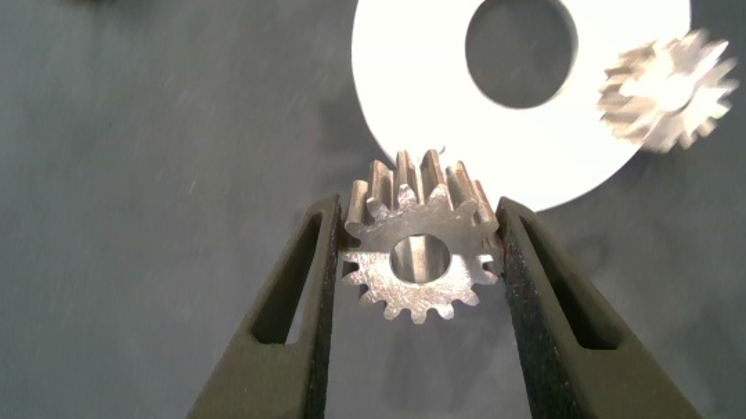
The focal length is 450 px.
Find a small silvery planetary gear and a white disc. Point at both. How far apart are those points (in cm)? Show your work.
Small silvery planetary gear: at (421, 220), depth: about 10.9 cm
White disc: at (540, 151), depth: about 19.5 cm
Difference across the image: about 6.7 cm
Depth difference = 19.5 - 10.9 = 8.6 cm
Distance = sqrt(difference across the image^2 + depth difference^2) = sqrt(6.7^2 + 8.6^2) = 10.9 cm
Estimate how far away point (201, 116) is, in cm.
19.6
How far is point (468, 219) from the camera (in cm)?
11.0
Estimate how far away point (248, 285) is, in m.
0.217
